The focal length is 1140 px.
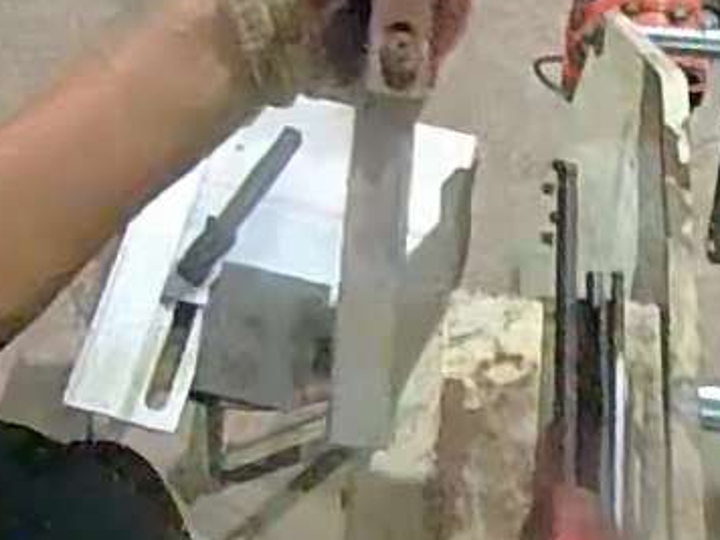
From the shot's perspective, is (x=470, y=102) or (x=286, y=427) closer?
(x=470, y=102)

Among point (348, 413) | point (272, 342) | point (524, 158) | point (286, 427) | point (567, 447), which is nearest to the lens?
point (348, 413)

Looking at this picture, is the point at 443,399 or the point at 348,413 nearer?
the point at 348,413

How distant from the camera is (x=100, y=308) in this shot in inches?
41.01

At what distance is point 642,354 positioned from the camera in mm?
517

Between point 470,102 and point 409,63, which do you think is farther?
point 470,102

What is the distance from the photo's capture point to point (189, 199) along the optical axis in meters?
1.083

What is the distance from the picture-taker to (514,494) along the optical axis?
1.624ft

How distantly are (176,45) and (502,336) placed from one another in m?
0.194

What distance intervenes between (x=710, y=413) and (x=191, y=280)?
0.488 meters

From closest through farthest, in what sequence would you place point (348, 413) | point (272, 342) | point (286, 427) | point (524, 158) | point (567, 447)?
1. point (348, 413)
2. point (567, 447)
3. point (272, 342)
4. point (524, 158)
5. point (286, 427)

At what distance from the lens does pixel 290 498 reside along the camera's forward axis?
4.926 ft

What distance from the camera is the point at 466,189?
1.124 metres

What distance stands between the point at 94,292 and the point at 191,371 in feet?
0.405

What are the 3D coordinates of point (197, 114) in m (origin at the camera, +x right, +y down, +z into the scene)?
(-0.068, -0.065, 0.476)

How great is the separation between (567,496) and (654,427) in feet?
0.185

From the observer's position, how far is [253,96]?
1.557 feet

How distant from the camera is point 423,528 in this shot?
49.9 cm

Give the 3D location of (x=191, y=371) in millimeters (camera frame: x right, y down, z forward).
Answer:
(-149, 89, 1009)

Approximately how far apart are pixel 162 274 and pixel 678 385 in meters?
0.632

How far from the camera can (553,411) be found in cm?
50.7

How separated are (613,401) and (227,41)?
0.753 ft

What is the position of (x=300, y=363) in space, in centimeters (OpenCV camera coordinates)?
(-5.2, 8.1, 99.0)
